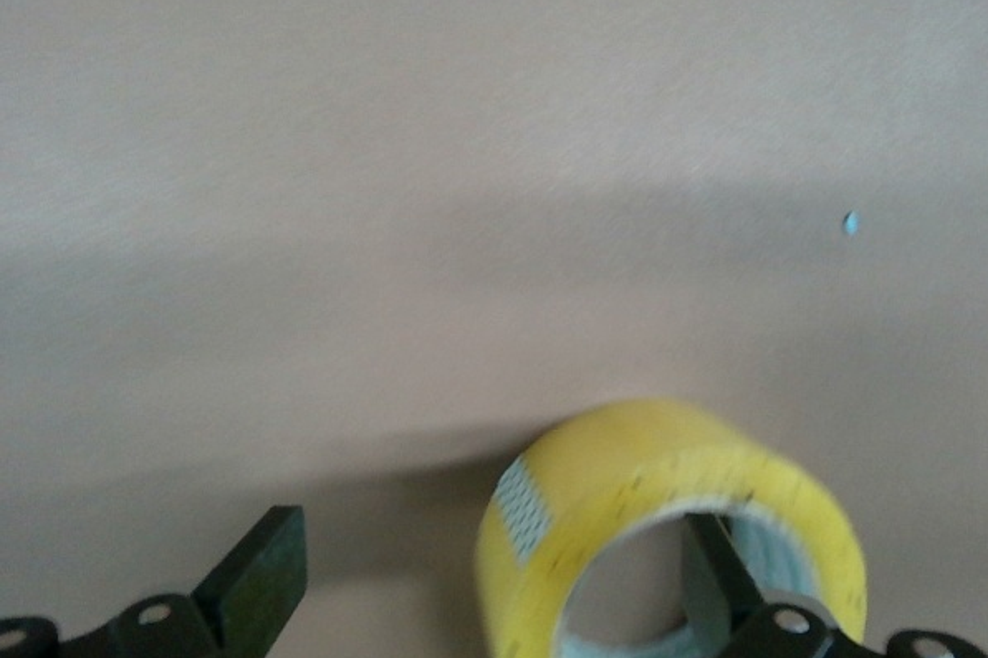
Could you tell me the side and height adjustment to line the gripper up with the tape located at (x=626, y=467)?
Right: 3.4 centimetres; up: 2.0 centimetres.
